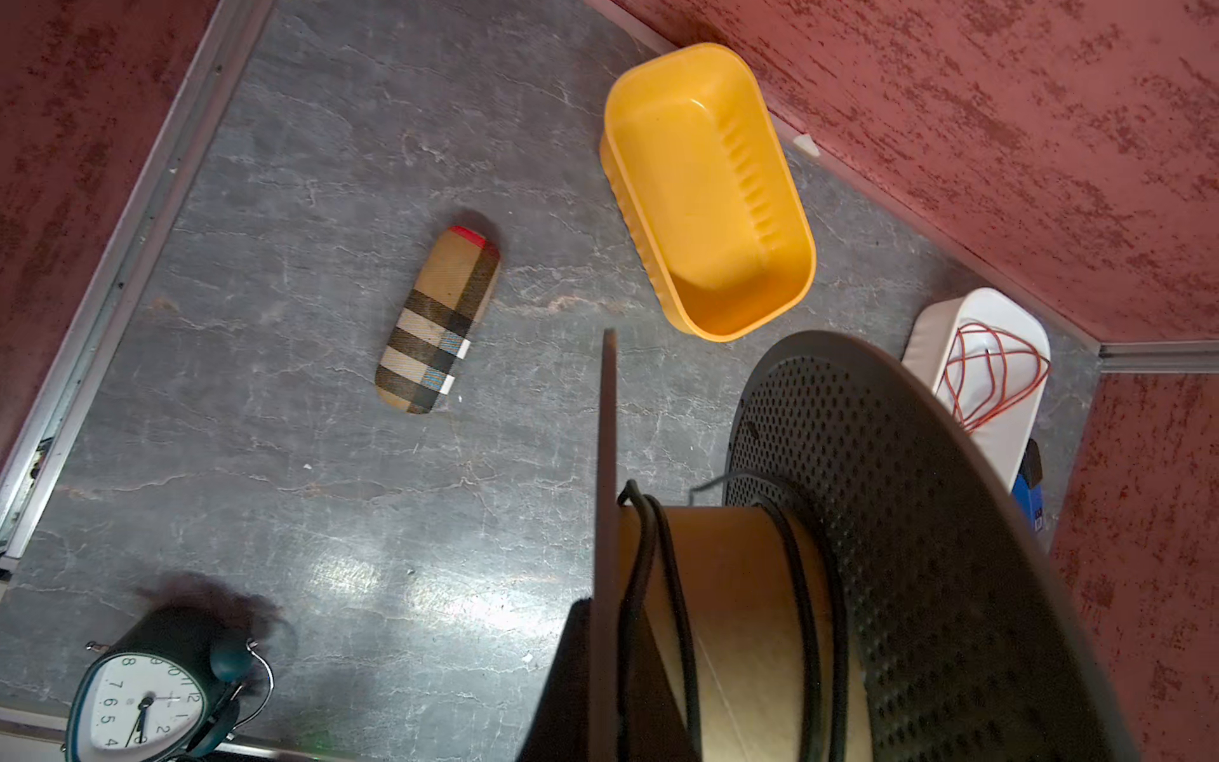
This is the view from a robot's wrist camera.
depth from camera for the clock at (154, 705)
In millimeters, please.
It's 309 millimeters away.
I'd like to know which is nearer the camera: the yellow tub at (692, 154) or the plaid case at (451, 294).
It's the plaid case.
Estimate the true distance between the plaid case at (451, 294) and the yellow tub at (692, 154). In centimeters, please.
About 29.0 centimeters, straight-line.
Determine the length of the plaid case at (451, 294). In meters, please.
Approximately 0.156 meters.
